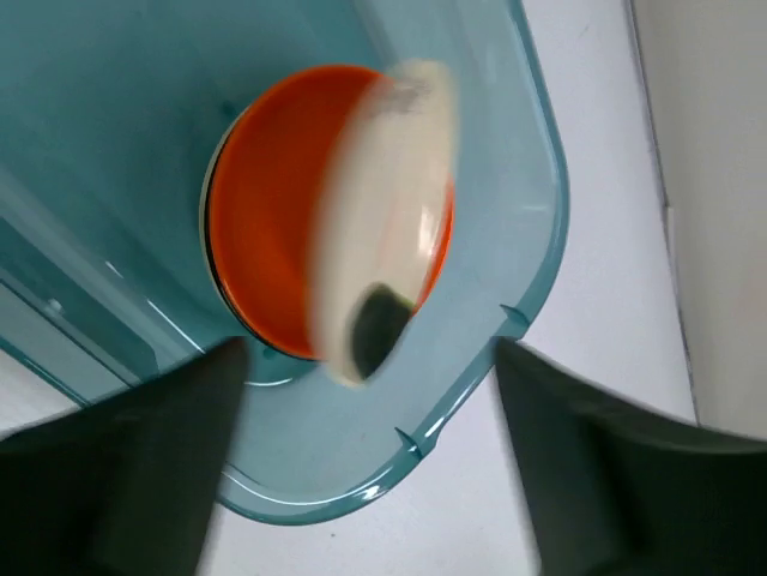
In the gripper's forward direction, the gap from the tips to the orange plate @ (265, 191) measures 3.2 inches.
The left/right displacement of the orange plate @ (265, 191) relative to the tool tip is 1.8 inches left.
